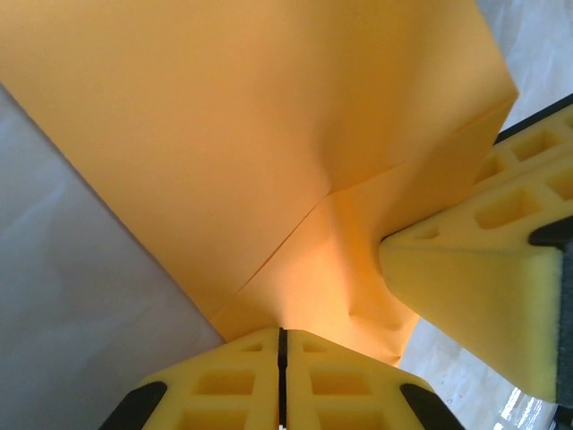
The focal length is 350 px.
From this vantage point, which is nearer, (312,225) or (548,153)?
(548,153)

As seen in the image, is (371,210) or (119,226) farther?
(371,210)

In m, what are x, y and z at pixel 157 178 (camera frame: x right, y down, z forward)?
(-0.025, -0.008, 0.071)

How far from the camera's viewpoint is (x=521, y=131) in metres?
0.085

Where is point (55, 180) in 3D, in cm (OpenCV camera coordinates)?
(-4.0, -0.7, 6.1)

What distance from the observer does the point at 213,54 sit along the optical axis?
0.074m

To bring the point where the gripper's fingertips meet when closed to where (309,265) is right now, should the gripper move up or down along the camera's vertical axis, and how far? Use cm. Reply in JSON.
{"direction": "up", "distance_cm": 2.1}

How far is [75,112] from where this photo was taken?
61 millimetres

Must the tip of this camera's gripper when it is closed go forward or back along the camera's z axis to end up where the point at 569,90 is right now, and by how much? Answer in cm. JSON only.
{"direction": "forward", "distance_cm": 9.6}

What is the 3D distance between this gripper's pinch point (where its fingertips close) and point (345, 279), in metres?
0.026

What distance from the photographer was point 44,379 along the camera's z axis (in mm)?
65

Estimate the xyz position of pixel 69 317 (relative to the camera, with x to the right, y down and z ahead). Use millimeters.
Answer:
(-40, 19, 66)

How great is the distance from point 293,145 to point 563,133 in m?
0.059

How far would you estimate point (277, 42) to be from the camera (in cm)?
8.1

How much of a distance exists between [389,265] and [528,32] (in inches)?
5.56

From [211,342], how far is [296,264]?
0.095ft

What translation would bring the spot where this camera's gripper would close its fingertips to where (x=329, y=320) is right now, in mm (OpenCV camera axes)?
(14, -4, 10)

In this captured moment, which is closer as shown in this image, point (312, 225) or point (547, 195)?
point (547, 195)

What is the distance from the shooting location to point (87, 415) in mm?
70

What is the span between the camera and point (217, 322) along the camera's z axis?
3.29 inches

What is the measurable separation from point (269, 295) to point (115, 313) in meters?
0.037

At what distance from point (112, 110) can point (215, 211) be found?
2.9cm

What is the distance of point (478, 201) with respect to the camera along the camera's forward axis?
0.240 ft

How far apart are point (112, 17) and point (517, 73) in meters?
0.164

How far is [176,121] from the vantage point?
0.235 ft
